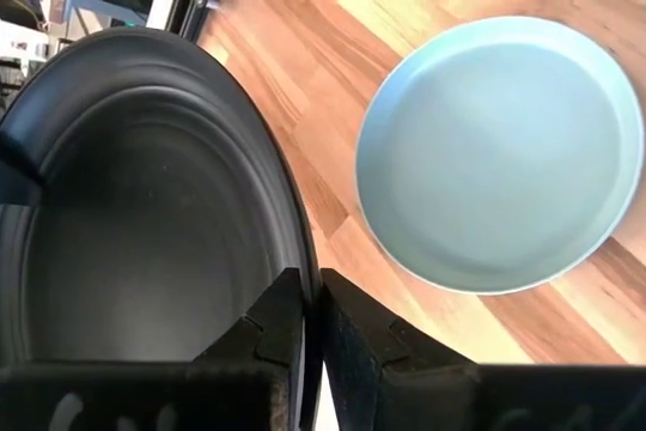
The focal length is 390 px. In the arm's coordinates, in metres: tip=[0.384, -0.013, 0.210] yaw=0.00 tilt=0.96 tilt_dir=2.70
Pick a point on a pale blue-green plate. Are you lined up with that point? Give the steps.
Pale blue-green plate: pixel (503, 143)
Going straight down, the gripper lands at: (562, 251)
Offset right in the picture ~ -0.036 m
Offset up in the picture ~ 0.073 m
Picture right, in the arm's axes = (cos(yaw), sin(yaw)) = (cos(0.00), sin(0.00)) = (1.000, 0.000)
Picture up, in the arm's axes = (-sin(yaw), cos(yaw)) = (0.000, 1.000)
Move = offset right * picture right + offset up * picture up = -0.036 * (1.000, 0.000) + 0.073 * (0.000, 1.000) = (-0.036, 0.073) m
Goal = tip + move = (0.384, -0.013) + (-0.036, 0.073) = (0.348, 0.060) m
Length of the move = sqrt((-0.036)**2 + 0.073**2) = 0.081 m
Lined up (within 0.02 m)? 0.081 >= 0.02, so no
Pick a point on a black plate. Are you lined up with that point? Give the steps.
Black plate: pixel (114, 274)
Going straight down, the gripper lands at: (562, 251)
Offset right in the picture ~ -0.097 m
Offset up in the picture ~ -0.005 m
Picture right, in the arm's axes = (cos(yaw), sin(yaw)) = (cos(0.00), sin(0.00)) = (1.000, 0.000)
Picture up, in the arm's axes = (-sin(yaw), cos(yaw)) = (0.000, 1.000)
Move = offset right * picture right + offset up * picture up = -0.097 * (1.000, 0.000) + (-0.005) * (0.000, 1.000) = (-0.097, -0.005) m
Goal = tip + move = (0.384, -0.013) + (-0.097, -0.005) = (0.287, -0.018) m
Length of the move = sqrt((-0.097)**2 + (-0.005)**2) = 0.097 m
Lined up (within 0.02 m)? 0.097 >= 0.02, so no
